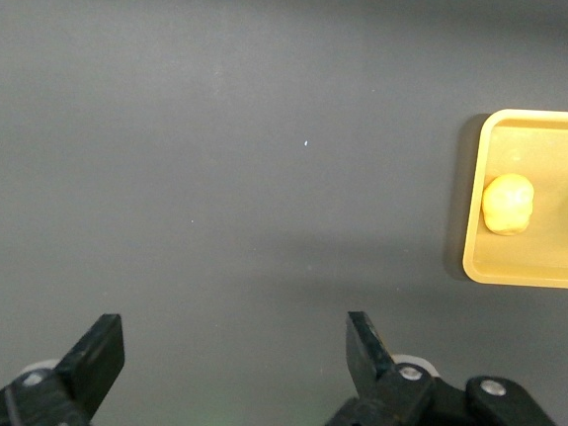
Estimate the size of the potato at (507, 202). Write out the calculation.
True size ≈ 9.0 cm
Opposite edges: (507, 173), (507, 234)
Apparent size = 234 − 173 = 61 px
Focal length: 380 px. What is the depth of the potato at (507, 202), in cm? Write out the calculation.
Distance from the camera = focal length × true size ÷ apparent size = 380 × 9.0 ÷ 61 = 56.1 cm
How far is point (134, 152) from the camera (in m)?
0.606
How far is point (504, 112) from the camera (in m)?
0.551
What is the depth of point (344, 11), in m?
0.562
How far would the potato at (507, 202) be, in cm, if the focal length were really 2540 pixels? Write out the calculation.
Distance from the camera = focal length × true size ÷ apparent size = 2540 × 9.0 ÷ 61 = 374.8 cm
